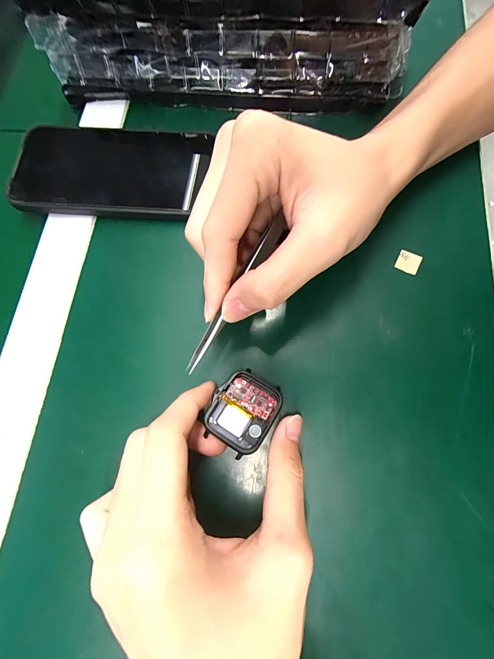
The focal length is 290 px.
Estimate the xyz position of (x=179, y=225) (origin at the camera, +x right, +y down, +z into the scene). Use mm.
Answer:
(-53, -81, 226)

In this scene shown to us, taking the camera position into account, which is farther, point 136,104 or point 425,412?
point 136,104

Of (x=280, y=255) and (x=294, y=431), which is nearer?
(x=280, y=255)

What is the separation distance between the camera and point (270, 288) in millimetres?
139

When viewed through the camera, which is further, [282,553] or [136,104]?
[136,104]

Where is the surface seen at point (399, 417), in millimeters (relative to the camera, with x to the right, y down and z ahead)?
(94, 54, 175)

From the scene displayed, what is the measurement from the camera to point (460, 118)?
0.180 meters

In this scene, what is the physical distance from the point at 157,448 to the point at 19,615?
0.486ft

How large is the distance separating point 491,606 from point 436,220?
0.237 m

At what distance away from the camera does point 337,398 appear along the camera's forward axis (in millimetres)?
184

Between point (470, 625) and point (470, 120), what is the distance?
29.6 cm

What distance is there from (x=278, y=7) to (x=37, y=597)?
0.388 m

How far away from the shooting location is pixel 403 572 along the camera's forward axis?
15.6 centimetres

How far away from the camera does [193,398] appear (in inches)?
6.31

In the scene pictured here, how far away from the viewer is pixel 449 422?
16.9cm

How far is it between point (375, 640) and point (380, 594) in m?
0.020

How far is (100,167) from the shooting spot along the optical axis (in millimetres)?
232

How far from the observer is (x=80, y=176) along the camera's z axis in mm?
228

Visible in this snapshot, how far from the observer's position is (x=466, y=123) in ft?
0.606

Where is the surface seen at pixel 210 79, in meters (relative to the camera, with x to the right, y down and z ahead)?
(-0.029, -0.200, 0.234)

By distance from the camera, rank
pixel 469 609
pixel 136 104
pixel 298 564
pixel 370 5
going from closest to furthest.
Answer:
pixel 298 564 → pixel 469 609 → pixel 370 5 → pixel 136 104

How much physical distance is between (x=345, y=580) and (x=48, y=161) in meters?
0.353

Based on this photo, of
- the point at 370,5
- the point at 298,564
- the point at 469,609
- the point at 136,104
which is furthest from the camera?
the point at 136,104
